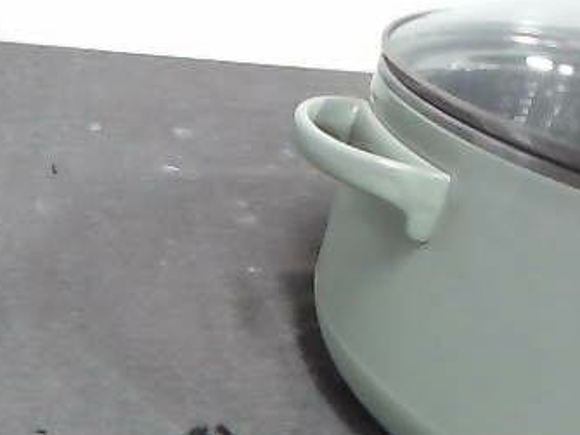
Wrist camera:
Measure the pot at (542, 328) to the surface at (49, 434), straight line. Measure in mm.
182
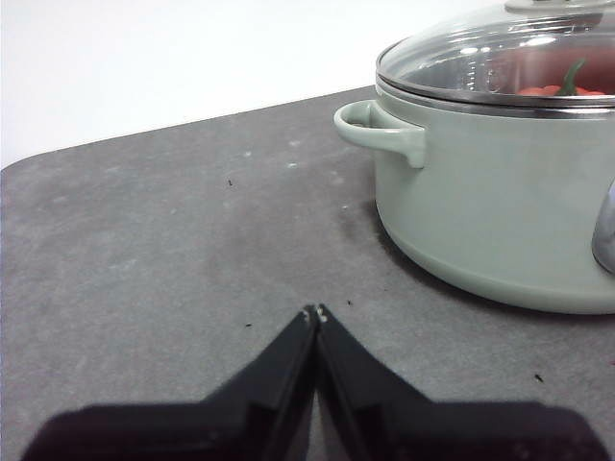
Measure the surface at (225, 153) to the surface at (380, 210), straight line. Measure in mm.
333
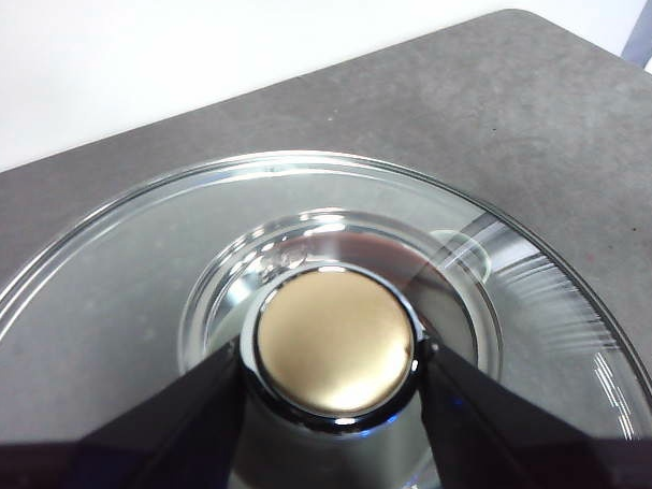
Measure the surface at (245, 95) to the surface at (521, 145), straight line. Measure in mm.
457
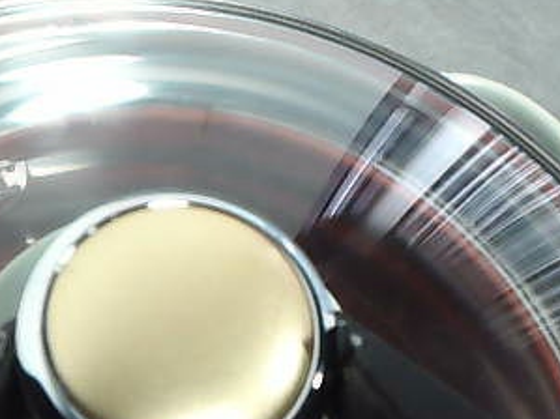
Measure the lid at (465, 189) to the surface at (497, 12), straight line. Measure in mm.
274
